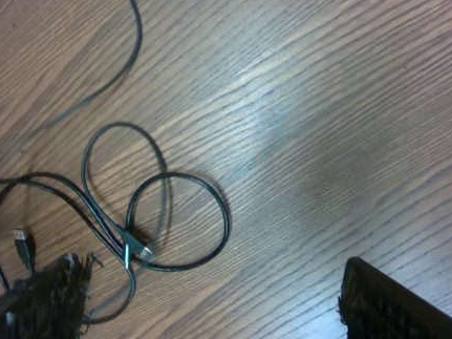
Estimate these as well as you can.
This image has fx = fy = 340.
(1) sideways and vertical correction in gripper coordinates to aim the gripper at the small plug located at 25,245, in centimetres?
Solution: left 21.9; down 18.5
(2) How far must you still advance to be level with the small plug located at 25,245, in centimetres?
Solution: 22.7
